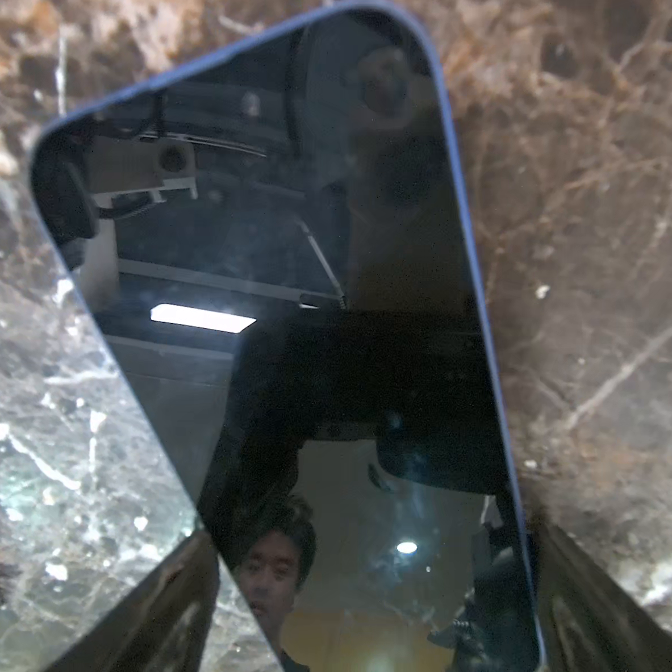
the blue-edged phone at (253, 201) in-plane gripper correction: 2 cm to the left, then 8 cm up
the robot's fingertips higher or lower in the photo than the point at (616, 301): lower
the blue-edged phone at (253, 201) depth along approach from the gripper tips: 1 cm
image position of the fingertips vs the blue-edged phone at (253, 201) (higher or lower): lower
